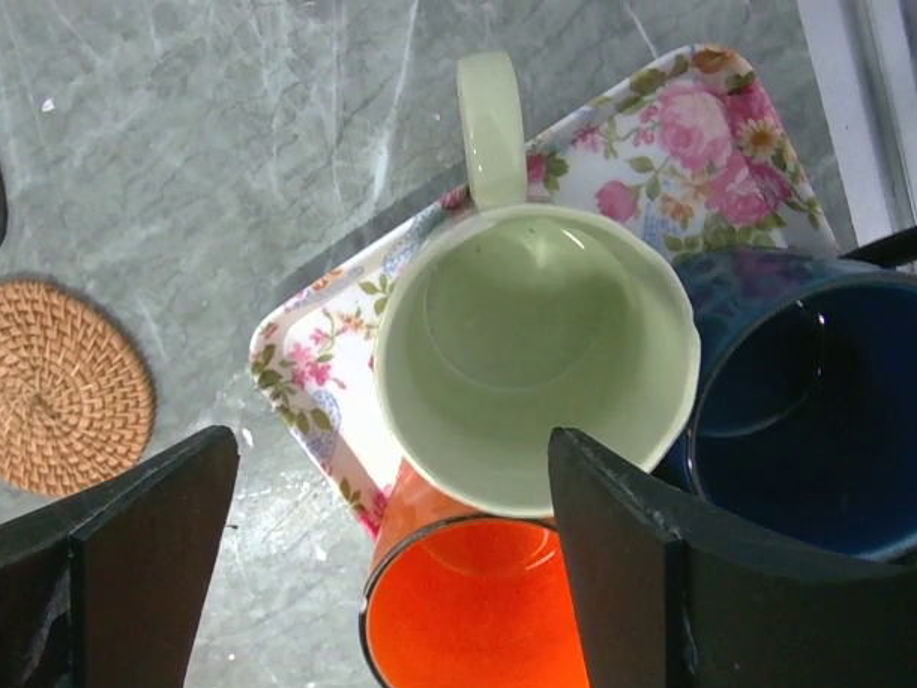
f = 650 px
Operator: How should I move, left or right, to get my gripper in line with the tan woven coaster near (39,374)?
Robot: To line up with the tan woven coaster near (39,374), the gripper must shift left.
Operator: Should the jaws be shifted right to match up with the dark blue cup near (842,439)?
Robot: Yes
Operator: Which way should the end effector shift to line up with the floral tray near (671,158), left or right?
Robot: To reach the floral tray near (671,158), the hand has to go right.
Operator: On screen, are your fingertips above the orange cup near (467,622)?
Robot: Yes.
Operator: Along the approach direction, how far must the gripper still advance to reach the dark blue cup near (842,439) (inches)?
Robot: Along the tool axis, the dark blue cup near (842,439) sits beyond the tool tip by 1.7 inches.
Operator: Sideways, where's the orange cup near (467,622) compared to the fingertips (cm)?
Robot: With respect to the gripper tips, the lateral displacement of the orange cup near (467,622) is 2.6 centimetres right.
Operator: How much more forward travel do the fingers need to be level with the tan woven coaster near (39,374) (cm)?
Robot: The gripper's remaining advance to be level with the tan woven coaster near (39,374) is 9.2 centimetres.
